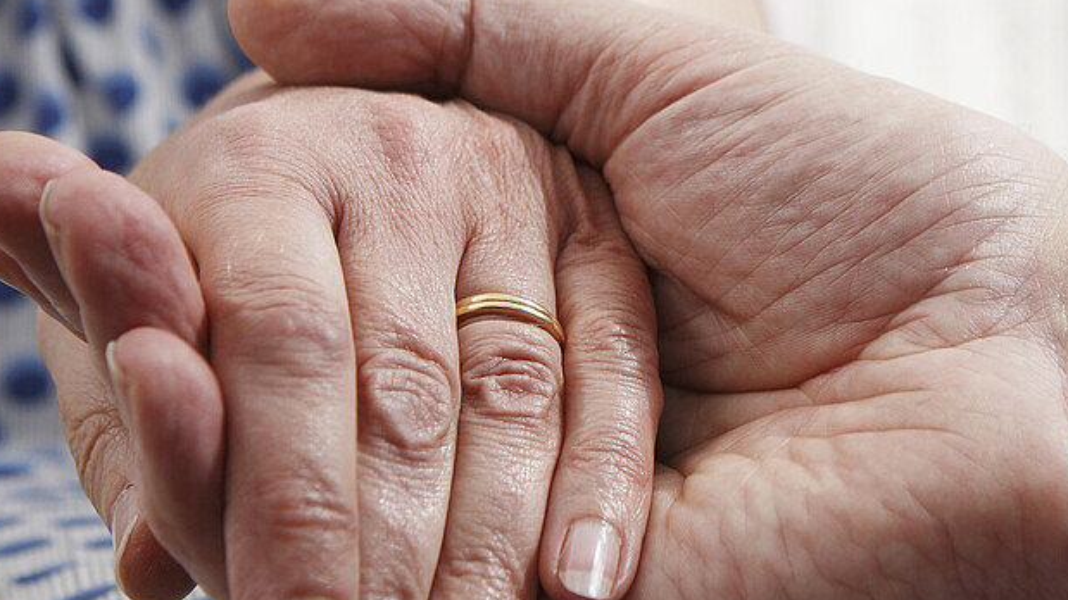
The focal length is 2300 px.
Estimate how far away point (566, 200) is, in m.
0.445
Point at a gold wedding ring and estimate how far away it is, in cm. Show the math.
Location: (509, 311)
Edges: (456, 302), (561, 326)
Span in pixels = sqrt((561 - 456)**2 + (326 - 302)**2) = 108 px
Physical span ~ 1.9 cm
Distance from the camera = focal length * physical span / span in pixels = 2300 * 1.9 / 108 = 40.5 cm
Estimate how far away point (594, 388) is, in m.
0.409
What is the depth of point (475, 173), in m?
0.429
